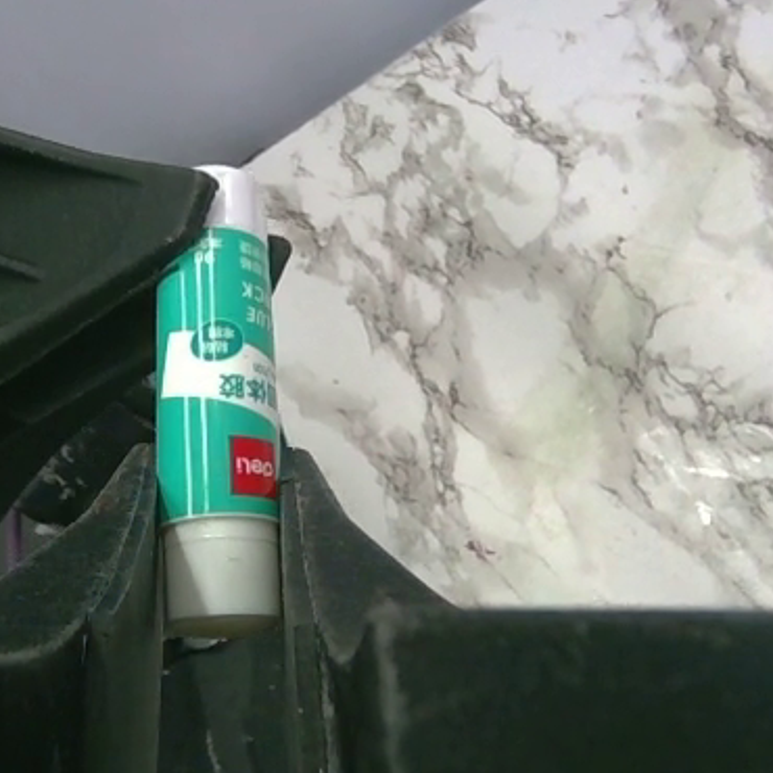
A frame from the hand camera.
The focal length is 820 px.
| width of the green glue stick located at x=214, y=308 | 1.8 cm |
